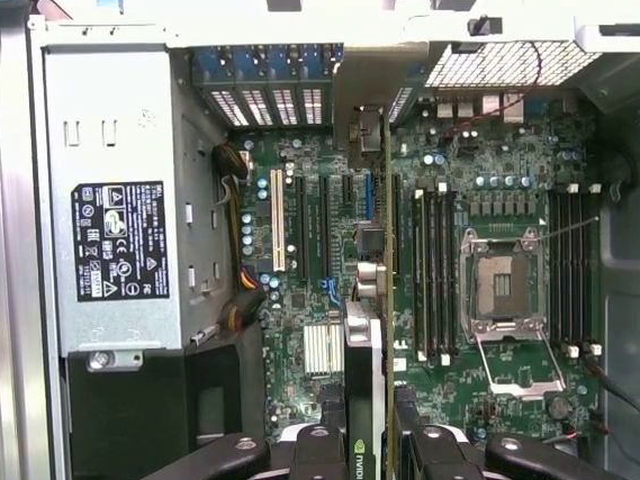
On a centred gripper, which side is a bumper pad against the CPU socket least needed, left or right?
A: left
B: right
A
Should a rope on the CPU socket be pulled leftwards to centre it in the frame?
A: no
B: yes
B
